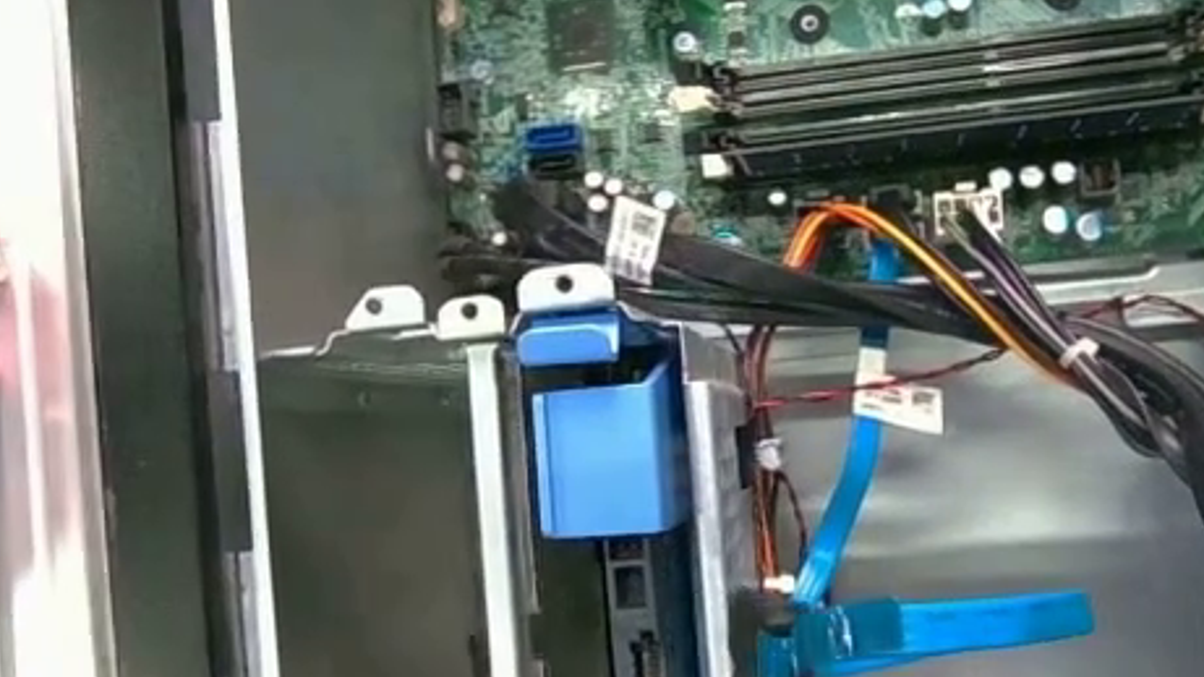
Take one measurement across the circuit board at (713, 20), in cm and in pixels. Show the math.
True size ≈ 22.8 cm
Edges: (437, 20), (1202, 20)
Size in pixels = 1202 − 437 = 765 px
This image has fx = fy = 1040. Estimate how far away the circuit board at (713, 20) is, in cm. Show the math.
Depth = focal length × true size ÷ size in pixels = 1040 × 22.8 ÷ 765 = 31.0 cm
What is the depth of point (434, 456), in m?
0.315
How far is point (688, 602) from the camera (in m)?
0.191
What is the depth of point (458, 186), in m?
0.328
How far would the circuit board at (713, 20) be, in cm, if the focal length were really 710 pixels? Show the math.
Depth = focal length × true size ÷ size in pixels = 710 × 22.8 ÷ 765 = 21.2 cm
